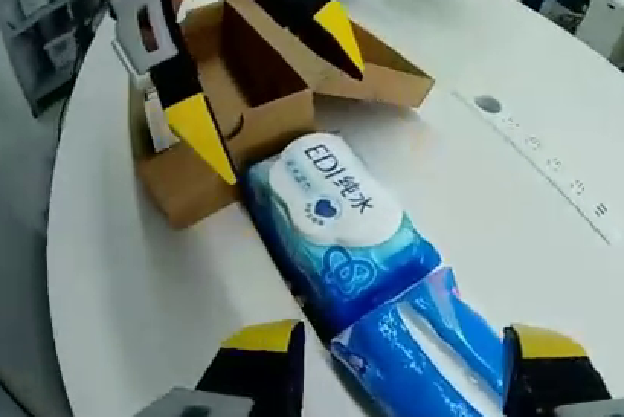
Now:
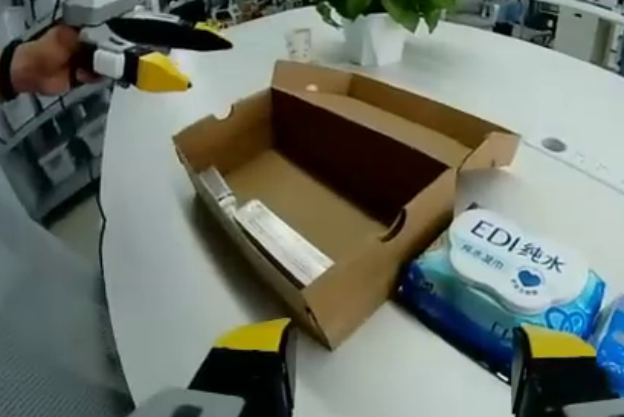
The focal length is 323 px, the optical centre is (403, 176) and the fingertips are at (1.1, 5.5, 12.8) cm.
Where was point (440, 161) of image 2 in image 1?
[302, 79]
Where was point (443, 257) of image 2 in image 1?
[267, 166]
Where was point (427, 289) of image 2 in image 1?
[253, 194]
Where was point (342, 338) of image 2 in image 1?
[188, 221]
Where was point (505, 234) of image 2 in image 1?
[334, 162]
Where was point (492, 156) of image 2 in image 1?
[374, 90]
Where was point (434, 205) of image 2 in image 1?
[287, 119]
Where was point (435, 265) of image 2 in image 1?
[260, 171]
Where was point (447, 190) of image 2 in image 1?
[305, 108]
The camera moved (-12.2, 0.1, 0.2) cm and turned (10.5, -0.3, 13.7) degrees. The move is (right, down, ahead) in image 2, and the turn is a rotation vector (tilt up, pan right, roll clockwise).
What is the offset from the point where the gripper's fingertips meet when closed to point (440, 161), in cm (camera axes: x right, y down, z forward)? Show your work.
In image 1: (302, 79)
Lens distortion: small
Without the rotation = (302, 79) rotated by (-10.5, 0.3, -13.7) degrees = (294, 166)
Disparity in x = 294 - 440 = -146 px
Pixels from centre = 294 - 403 = -109 px
Depth = (focal length × move right - pixels from centre × move ahead) / disparity = (323 × (-12.2) - (-109) × 0.2) / (-146) = (-3940.6 - (-21.8)) / (-146) = -3918.8 / (-146) = 26.8 cm
Right of the camera = (x - centre x) × depth / focal length = (440 - 403) × 26.8 / 323 = 3.1 cm
Down from the camera = (y - centre y) × depth / focal length = (161 - 176) × 26.8 / 323 = -1.2 cm
Offset = (right, down, depth) - fingertips = (3.1, -1.2, 26.8) - (1.1, 5.5, 12.8) = (2.0, -6.7, 14.0) cm
Between the fingers? no
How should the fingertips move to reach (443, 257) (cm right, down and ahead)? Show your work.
In image 1: (267, 166)
Lens distortion: small
Without the rotation = (267, 166) rotated by (-10.5, 0.3, -13.7) degrees = (275, 258)
Disparity in x = 275 - 443 = -168 px
Pixels from centre = 275 - 403 = -128 px
Depth = (focal length × move right - pixels from centre × move ahead) / disparity = (323 × (-12.2) - (-128) × 0.2) / (-168) = (-3940.6 - (-25.6)) / (-168) = -3915 / (-168) = 23.3 cm
Right of the camera ≈ 3.0 cm
Down from the camera ≈ 6.0 cm
Offset = (right, down, depth) - fingertips = (3.0, 6.0, 23.3) - (1.1, 5.5, 12.8) = (1.9, 0.5, 10.5) cm
Between the fingers? no
